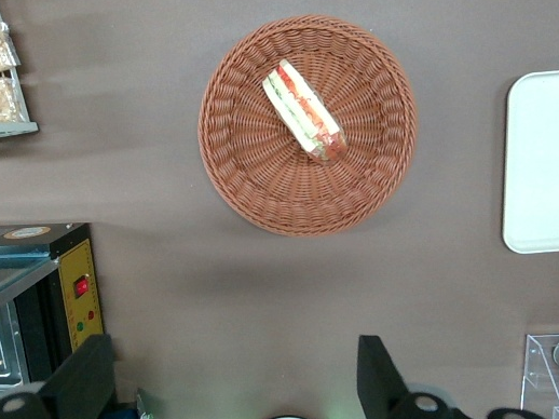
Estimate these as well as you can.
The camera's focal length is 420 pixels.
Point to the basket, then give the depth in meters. (235,174), 0.612 metres
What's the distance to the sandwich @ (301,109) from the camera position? Approximately 0.515 metres
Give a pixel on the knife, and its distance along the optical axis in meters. I don't see the knife anywhere in the frame.
